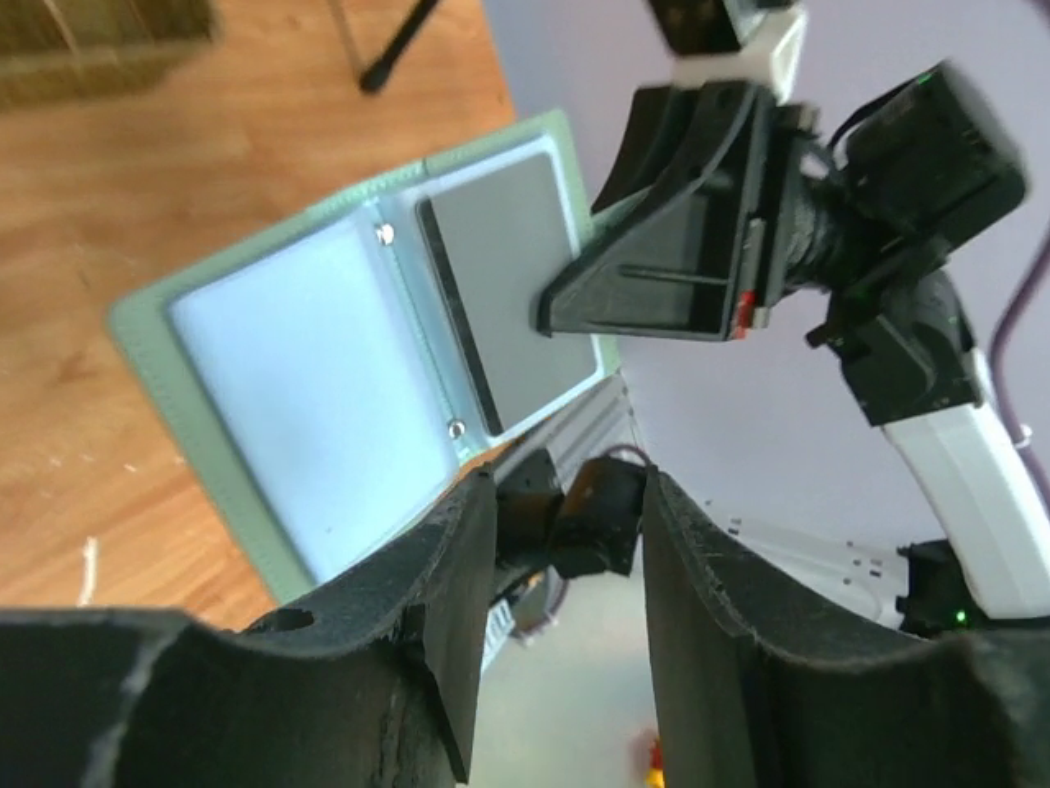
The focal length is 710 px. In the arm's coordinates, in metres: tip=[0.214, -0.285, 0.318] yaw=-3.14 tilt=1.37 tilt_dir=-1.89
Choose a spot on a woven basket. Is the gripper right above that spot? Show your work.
Woven basket: pixel (79, 56)
Spot straight below the gripper: (281, 513)
Gap right in the image ≈ -0.030 m
Gap up in the image ≈ 0.204 m
Image right, in the arm's axes = (cos(yaw), sin(yaw)) = (cos(-3.14), sin(-3.14)) = (-1.000, -0.002)
Image up, in the arm's axes = (-sin(yaw), cos(yaw)) = (0.002, -1.000)
Move = gap right × image right + gap up × image up = -0.030 × (-1.000, -0.002) + 0.204 × (0.002, -1.000) = (0.030, -0.204) m
Target = tip + move = (0.214, -0.285) + (0.030, -0.204) = (0.244, -0.489) m
Length of the move = √(0.030² + (-0.204)²) = 0.206 m
Lined up (within 0.02 m)? 0.206 ≥ 0.02, so no
